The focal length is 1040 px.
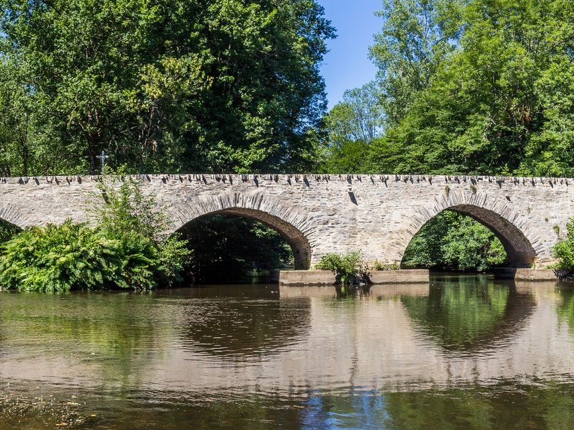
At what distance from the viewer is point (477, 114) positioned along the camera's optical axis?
146 feet

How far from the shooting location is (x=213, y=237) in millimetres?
40405

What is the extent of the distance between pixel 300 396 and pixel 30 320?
401 inches

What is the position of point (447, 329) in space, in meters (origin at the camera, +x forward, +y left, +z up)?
(19.05, -2.84, -2.06)

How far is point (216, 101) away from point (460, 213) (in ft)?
42.4

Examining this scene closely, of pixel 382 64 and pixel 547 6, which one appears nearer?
pixel 547 6

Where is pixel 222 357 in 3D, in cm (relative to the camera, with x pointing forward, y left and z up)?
(1429, 91, -196)

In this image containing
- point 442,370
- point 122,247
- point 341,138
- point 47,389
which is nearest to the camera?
point 47,389

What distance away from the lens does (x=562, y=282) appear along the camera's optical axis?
36840 mm

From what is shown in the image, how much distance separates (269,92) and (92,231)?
998 cm

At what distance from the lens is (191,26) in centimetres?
3557

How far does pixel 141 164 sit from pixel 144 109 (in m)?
2.46

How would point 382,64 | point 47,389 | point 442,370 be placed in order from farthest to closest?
1. point 382,64
2. point 442,370
3. point 47,389

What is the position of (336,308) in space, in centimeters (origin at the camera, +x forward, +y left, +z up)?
(2423, -110, -218)

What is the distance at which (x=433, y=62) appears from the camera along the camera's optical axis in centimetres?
5206

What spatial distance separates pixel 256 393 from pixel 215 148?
26.5 metres

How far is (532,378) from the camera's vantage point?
41.5 ft

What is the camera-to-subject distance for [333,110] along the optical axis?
77700mm

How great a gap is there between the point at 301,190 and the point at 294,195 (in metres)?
0.28

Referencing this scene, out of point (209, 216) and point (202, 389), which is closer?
point (202, 389)

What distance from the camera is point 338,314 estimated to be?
2256 cm

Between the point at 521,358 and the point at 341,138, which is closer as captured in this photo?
the point at 521,358

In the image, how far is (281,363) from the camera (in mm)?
13758
